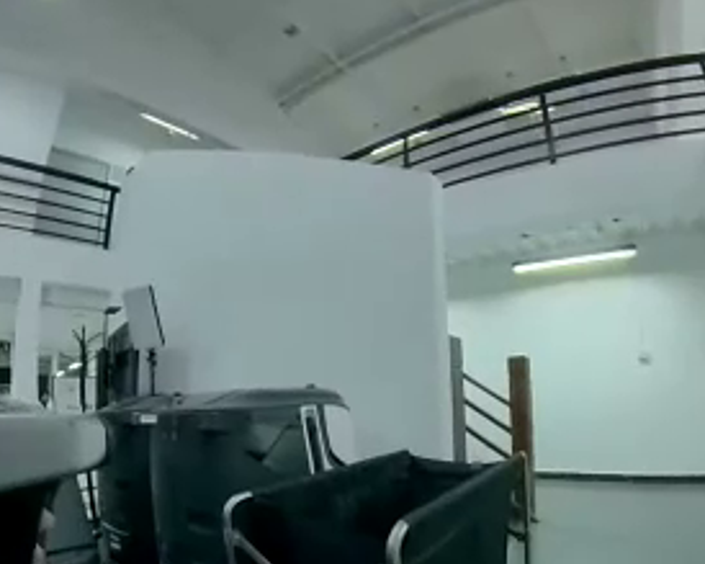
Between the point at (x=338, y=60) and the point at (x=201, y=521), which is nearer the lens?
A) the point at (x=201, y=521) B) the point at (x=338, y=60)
A
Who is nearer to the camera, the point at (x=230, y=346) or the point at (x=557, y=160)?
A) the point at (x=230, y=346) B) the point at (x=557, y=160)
A
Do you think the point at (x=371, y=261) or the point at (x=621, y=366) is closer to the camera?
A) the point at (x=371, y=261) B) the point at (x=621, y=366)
A
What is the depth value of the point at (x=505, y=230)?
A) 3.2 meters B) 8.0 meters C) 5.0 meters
A
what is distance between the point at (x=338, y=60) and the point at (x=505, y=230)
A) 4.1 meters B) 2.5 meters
A
